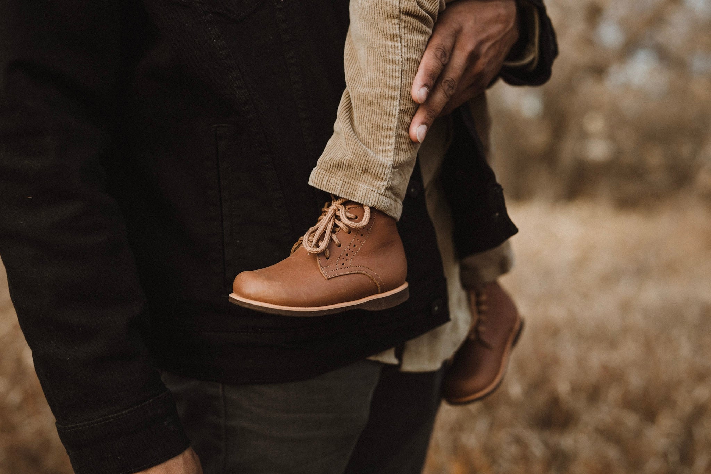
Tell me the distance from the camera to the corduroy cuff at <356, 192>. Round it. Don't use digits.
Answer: Twenty-two inches
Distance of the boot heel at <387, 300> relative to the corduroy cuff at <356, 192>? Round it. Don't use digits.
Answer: Four inches
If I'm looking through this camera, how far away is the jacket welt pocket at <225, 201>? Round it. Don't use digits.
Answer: Twenty-one inches
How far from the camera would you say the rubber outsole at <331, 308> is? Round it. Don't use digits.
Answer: Twenty-one inches
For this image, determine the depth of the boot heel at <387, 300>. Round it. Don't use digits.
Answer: Twenty-one inches
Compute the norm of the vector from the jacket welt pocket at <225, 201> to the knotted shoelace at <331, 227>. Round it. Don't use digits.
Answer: Four inches
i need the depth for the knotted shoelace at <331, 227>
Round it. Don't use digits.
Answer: Twenty-two inches
